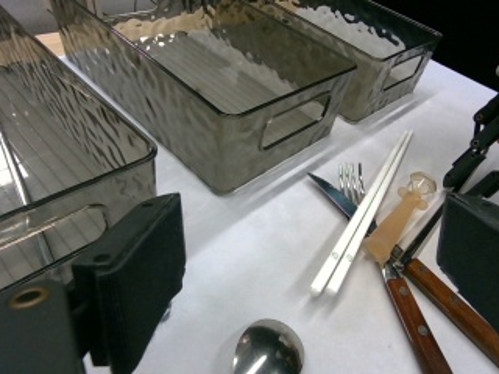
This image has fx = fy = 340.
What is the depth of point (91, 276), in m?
0.062
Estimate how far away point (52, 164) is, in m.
0.250
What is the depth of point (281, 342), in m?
0.189
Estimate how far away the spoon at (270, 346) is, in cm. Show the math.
Actual span ~ 3.8 cm
Opposite edges: (237, 346), (303, 346)
Span in the image = 303 - 237 = 66 px
Depth = focal length * actual span / span in the image = 340 * 3.8 / 66 = 19.6 cm
